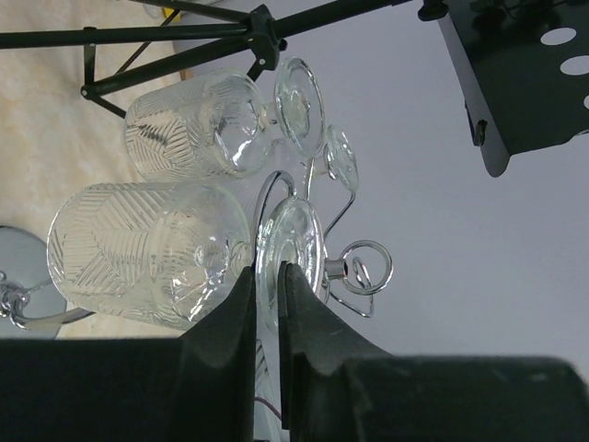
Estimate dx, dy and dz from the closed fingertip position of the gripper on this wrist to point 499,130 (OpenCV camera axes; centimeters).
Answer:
(14.6, -8.1, 12.6)

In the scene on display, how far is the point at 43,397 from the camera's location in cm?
3.0

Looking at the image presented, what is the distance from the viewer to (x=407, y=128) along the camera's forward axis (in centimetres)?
72.1

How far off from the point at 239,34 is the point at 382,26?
395 mm

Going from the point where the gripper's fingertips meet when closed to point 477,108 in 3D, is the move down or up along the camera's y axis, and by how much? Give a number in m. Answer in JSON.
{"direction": "up", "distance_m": 0.109}

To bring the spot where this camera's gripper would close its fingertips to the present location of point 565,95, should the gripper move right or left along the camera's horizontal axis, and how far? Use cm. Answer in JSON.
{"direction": "right", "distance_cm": 18.9}

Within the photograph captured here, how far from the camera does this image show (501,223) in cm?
71.3

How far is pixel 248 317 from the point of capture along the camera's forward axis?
0.309 ft

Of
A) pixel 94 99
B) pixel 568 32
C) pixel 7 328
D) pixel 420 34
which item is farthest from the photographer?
pixel 420 34

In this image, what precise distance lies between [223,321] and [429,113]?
2.285 feet

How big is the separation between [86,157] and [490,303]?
72.1 cm

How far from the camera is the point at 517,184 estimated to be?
2.266 feet

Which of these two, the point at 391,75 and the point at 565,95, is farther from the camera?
the point at 391,75

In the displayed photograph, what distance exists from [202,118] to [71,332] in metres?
0.362

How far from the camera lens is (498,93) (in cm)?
29.9

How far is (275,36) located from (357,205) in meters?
0.428

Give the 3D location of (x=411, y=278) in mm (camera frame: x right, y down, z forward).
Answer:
(226, 112, 784)

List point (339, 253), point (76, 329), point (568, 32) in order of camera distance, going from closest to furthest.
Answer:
point (568, 32), point (76, 329), point (339, 253)

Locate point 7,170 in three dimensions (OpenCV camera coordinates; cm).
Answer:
(-29.7, -5.2, 39.3)

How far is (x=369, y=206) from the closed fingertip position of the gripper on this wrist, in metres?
0.643

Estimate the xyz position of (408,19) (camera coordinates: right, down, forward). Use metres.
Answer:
(0.192, -0.341, 0.680)

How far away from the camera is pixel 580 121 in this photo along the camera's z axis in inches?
10.00

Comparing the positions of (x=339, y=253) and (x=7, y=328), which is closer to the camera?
(x=7, y=328)

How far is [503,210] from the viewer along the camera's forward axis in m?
0.707

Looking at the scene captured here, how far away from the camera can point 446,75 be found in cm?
68.4

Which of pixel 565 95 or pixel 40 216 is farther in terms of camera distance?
pixel 40 216

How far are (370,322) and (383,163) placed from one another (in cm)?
32.8
